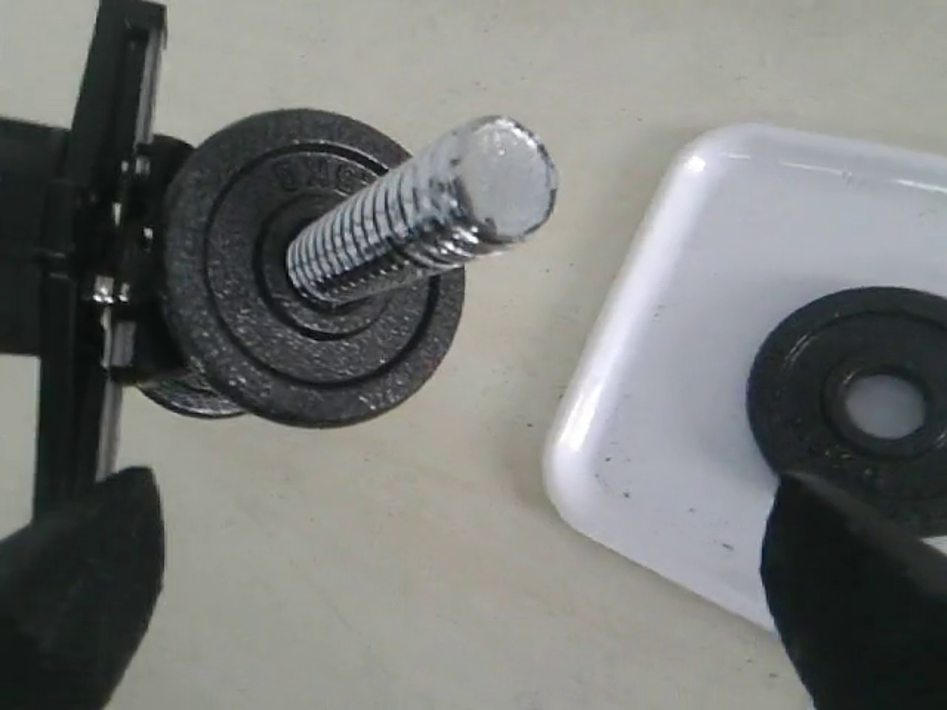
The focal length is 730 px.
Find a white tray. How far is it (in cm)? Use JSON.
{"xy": [771, 218], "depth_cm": 32.0}
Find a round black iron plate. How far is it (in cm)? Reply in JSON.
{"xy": [855, 333], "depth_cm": 27.7}
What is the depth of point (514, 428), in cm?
33.4
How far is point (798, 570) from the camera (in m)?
0.11
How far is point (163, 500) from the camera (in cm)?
40.4
